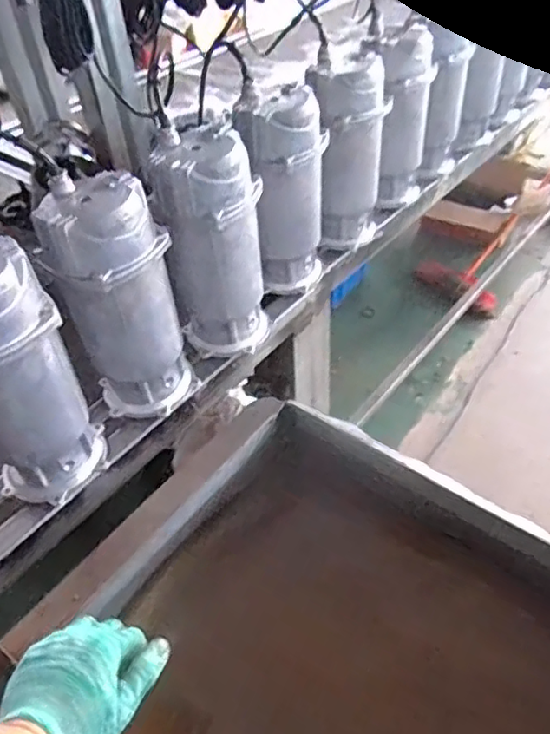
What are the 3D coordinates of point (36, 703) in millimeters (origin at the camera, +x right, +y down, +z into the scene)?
(-194, 274, 480)

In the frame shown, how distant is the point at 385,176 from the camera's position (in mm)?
1095

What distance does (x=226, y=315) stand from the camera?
822mm

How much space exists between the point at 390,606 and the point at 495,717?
0.548 ft

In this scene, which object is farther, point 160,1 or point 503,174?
point 503,174

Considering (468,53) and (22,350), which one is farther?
(468,53)

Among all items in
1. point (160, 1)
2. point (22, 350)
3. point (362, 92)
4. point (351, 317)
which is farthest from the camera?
point (351, 317)

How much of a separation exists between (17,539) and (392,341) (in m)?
1.630

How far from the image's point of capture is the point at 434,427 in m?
1.788

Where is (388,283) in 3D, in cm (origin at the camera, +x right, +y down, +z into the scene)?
(50.5, -37.4, 263.0)

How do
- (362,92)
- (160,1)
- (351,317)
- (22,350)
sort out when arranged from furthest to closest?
1. (351,317)
2. (160,1)
3. (362,92)
4. (22,350)

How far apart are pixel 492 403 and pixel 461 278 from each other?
2.059ft

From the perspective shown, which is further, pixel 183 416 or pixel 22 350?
pixel 183 416

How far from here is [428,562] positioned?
776mm

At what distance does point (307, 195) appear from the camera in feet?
2.864

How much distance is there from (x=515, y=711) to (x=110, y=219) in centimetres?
72.9

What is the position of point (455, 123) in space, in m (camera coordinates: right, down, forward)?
(0.368, -0.498, 1.206)

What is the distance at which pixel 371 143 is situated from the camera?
0.956 meters

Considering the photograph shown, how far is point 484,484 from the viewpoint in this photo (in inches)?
65.17

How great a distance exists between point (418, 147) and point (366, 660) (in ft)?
2.901

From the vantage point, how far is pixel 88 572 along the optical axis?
0.647 meters

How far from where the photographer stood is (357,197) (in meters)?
1.011

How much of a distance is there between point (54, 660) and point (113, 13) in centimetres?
96.9
